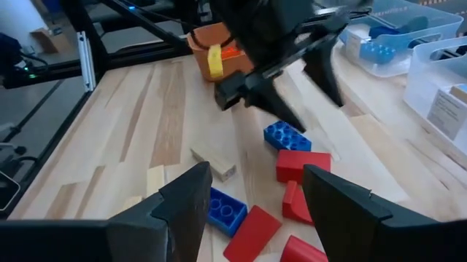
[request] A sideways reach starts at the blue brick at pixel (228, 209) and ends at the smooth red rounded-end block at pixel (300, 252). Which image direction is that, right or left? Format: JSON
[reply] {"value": "right"}
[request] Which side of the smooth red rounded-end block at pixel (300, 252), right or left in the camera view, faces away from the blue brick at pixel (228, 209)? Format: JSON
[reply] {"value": "right"}
